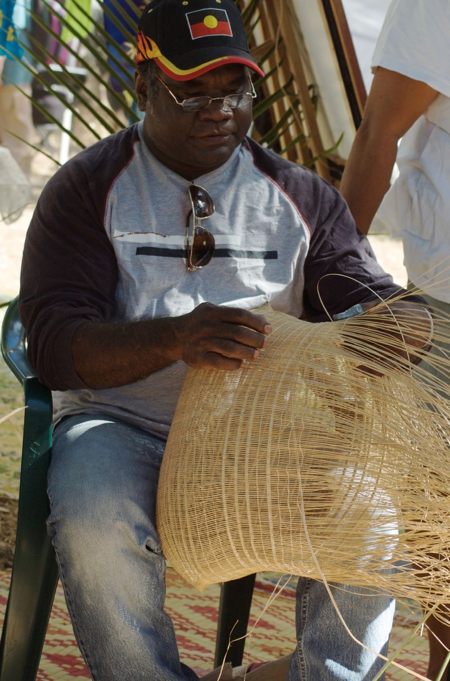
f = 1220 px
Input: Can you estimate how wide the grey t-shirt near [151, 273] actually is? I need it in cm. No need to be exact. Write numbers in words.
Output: Fifty-four centimetres
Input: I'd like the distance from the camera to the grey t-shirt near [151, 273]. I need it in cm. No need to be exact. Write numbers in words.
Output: One hundred ninety centimetres
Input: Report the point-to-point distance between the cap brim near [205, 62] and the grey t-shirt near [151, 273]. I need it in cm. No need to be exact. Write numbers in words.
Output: Thirty-four centimetres
